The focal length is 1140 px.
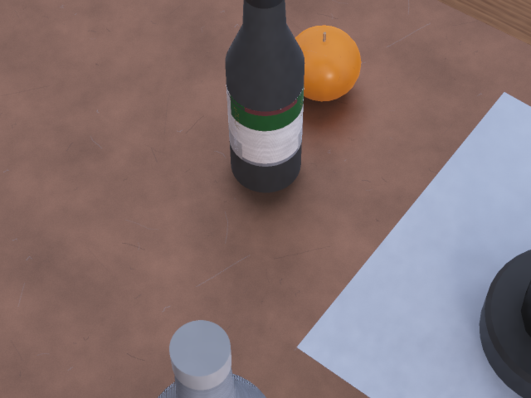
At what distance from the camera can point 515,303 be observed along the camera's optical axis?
86.6cm

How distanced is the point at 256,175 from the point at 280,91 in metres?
0.113

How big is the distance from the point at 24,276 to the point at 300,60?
0.284 meters

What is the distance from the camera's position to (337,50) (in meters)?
0.967

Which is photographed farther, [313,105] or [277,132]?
[313,105]

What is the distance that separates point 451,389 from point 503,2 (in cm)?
138.6

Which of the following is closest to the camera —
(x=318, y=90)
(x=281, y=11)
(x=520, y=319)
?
(x=281, y=11)

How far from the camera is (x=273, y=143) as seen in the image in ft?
2.955

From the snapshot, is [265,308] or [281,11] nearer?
[281,11]

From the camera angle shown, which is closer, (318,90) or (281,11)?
(281,11)

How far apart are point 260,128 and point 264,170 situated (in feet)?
0.194

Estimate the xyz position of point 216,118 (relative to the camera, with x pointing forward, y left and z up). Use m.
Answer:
(1.003, 0.043, 0.070)

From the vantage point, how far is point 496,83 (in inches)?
40.22

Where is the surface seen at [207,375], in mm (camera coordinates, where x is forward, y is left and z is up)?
(551, 28, -85)

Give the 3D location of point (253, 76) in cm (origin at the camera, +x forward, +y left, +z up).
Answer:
(83.7, 0.9, 9.0)

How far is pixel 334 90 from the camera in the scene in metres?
0.978

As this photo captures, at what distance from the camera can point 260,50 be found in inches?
32.37

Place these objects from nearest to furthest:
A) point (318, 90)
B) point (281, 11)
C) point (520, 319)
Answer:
1. point (281, 11)
2. point (520, 319)
3. point (318, 90)

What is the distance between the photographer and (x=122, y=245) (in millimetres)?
935

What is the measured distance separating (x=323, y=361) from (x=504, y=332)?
139mm

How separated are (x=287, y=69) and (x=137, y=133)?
20.5cm

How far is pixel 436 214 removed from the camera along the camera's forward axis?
949mm

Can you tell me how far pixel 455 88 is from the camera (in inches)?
40.12
